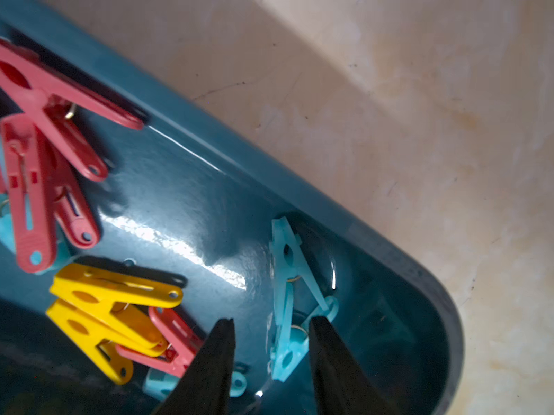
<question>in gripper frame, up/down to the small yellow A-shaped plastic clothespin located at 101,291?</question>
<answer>0.4 centimeters up.</answer>
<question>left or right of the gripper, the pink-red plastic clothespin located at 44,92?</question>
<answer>Left.</answer>
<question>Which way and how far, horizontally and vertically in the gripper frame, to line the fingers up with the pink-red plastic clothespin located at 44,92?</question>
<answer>8.3 centimeters left, then 8.4 centimeters up.</answer>
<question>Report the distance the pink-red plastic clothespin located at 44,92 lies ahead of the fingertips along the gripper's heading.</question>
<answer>3.0 centimeters.</answer>
